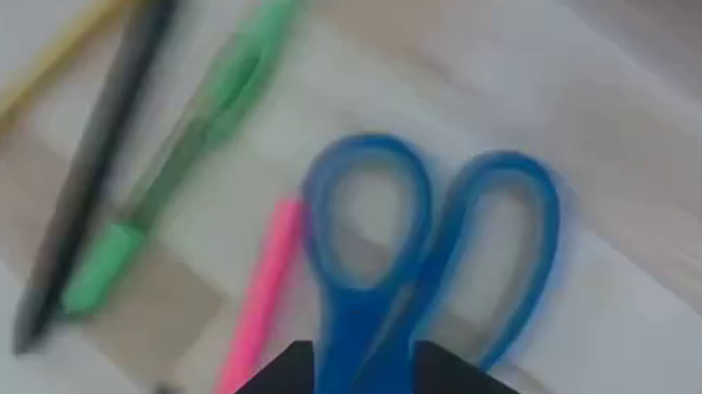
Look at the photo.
Q: With pixel rows counted downward from the top edge, which has the smaller row number, the green pen seen at (236, 82) or the scissors seen at (364, 378)?
A: the green pen
Q: A hand sweeping in sideways from the right side of the frame would come level with which one first, the green pen seen at (236, 82) or the scissors seen at (364, 378)?
A: the scissors
Q: Which word wrongly describes where the scissors seen at (364, 378) is relative to the green pen seen at (236, 82), right or left?
A: left
